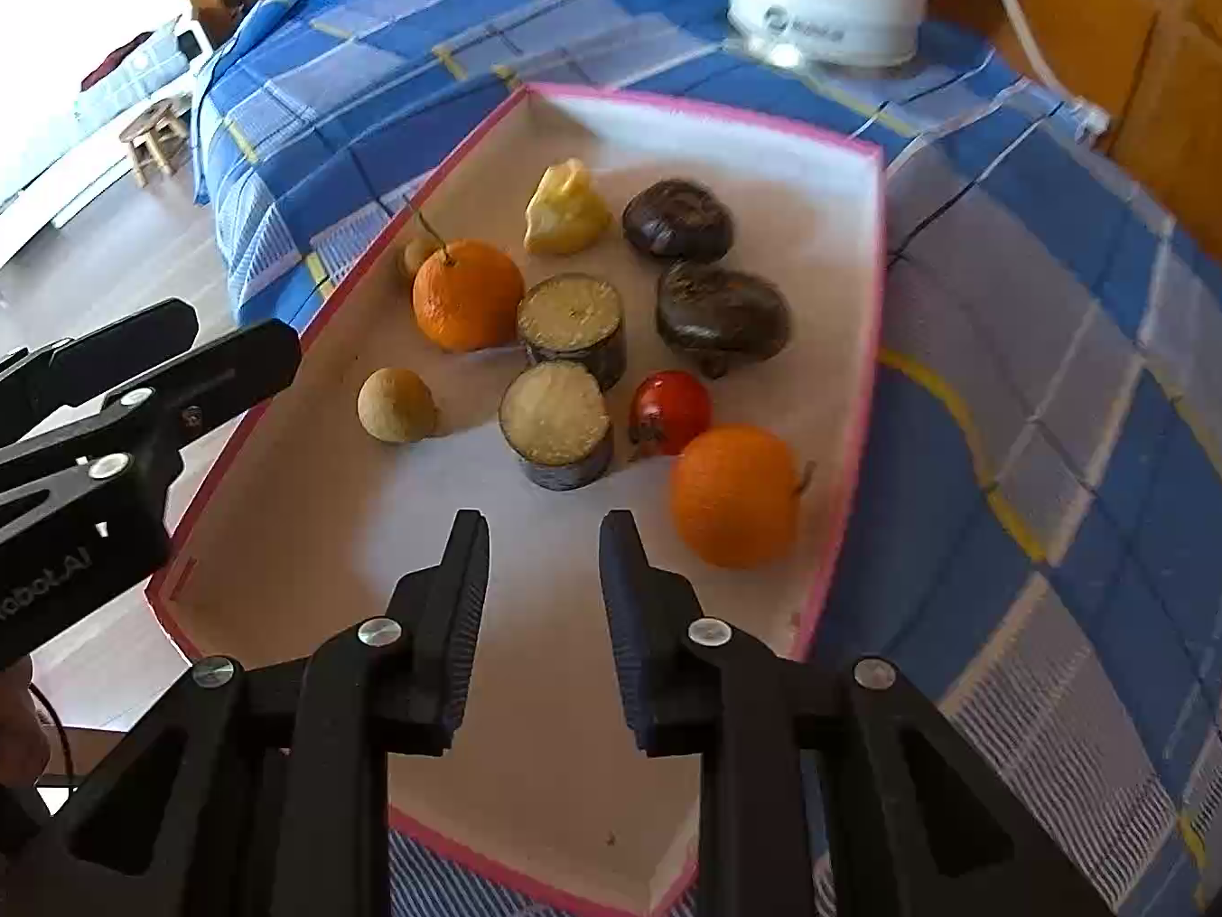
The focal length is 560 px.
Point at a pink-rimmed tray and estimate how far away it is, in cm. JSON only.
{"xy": [306, 519], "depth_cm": 18.4}
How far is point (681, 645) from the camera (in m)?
0.07
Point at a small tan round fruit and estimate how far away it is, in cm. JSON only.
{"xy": [396, 405], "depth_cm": 17.9}
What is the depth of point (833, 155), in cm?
21.6
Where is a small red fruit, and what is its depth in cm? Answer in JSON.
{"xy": [672, 401], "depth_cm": 16.1}
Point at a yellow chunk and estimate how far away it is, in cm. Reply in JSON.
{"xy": [566, 213], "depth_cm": 21.4}
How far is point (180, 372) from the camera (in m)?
0.10
